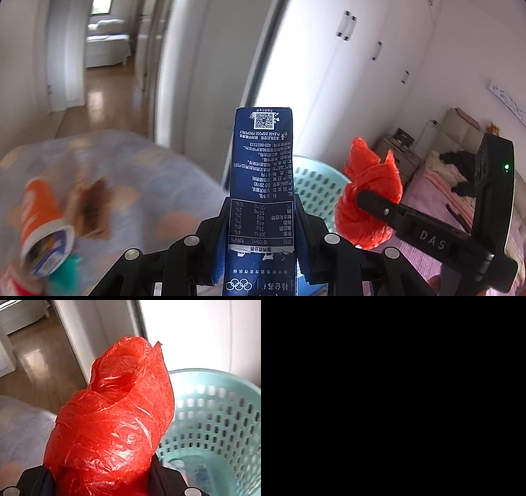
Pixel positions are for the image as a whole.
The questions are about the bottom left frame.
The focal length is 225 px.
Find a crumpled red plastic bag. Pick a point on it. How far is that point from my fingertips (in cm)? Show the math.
Where the fingertips would meet: at (105, 460), depth ≈ 12.9 cm
Crumpled red plastic bag: at (111, 444), depth ≈ 8.4 cm
Ahead = object depth − fingertip depth = 8.4 − 12.9 = -4.5 cm
Right of the fingertips ≈ 0.2 cm
Down from the fingertips ≈ -1.9 cm
Straight-line distance = √(ahead² + right² + down²) = √((-4.5)² + 0.2² + (-1.9)²) = 4.9 cm
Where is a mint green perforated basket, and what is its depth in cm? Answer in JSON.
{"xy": [241, 429], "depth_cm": 32.8}
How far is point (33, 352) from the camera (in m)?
2.680
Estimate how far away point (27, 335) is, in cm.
326.8
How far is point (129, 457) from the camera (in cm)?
8.6
